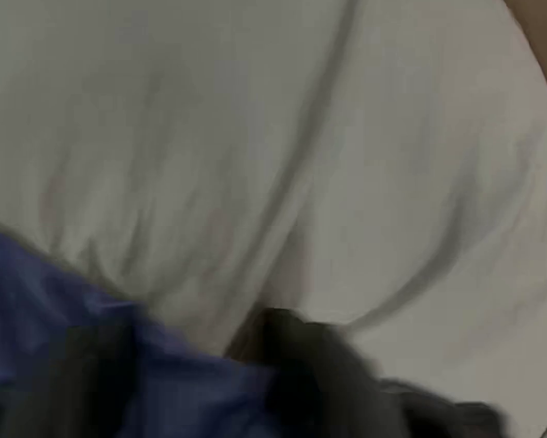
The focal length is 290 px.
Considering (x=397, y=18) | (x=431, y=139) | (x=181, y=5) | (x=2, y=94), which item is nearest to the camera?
(x=2, y=94)

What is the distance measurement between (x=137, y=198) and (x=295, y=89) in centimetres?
8.3

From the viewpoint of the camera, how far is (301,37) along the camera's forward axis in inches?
5.27

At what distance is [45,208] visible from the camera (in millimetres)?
86

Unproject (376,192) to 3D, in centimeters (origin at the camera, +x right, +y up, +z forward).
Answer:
(4.6, 1.1, 12.6)

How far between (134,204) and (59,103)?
58mm

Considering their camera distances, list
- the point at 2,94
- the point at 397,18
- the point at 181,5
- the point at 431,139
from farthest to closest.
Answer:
the point at 397,18 → the point at 431,139 → the point at 181,5 → the point at 2,94

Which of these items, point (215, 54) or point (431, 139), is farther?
point (431, 139)

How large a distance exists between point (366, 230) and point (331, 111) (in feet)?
0.18

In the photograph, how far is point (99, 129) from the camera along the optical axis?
0.10 m

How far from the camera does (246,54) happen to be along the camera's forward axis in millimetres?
122

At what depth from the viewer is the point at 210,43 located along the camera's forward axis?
4.63 inches

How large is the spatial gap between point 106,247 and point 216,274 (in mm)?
40

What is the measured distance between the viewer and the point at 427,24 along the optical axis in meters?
0.18

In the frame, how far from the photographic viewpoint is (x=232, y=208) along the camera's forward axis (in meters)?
0.11

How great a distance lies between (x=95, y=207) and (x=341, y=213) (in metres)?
0.10

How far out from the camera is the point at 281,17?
134mm

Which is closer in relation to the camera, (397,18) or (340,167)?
(340,167)

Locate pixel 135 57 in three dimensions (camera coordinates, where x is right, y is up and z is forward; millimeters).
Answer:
(-58, 72, 106)

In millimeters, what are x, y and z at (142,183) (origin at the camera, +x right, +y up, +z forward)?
(-47, 12, 98)

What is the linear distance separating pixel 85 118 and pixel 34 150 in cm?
2.5

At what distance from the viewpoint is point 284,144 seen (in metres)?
0.12

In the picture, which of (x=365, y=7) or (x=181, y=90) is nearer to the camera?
(x=181, y=90)
